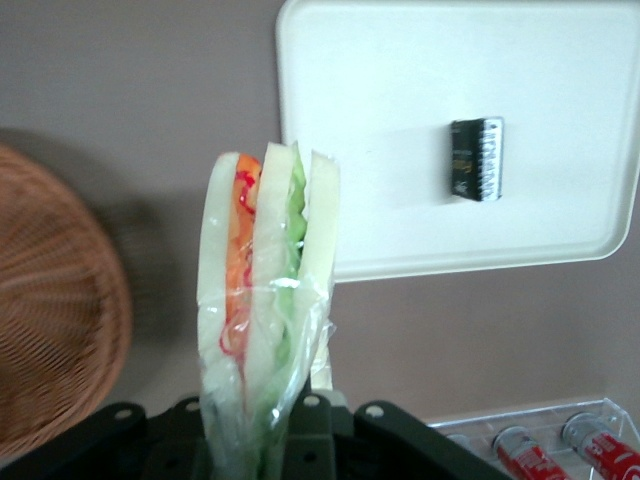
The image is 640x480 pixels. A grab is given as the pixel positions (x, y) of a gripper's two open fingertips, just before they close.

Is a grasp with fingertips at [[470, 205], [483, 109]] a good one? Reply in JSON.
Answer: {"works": true}

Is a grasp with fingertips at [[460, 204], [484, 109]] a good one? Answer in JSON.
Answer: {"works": true}

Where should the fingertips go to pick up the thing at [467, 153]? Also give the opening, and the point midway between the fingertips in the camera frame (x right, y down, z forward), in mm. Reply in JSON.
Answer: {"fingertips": [[439, 164], [508, 152]], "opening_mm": 70, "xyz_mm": [144, -83, 368]}

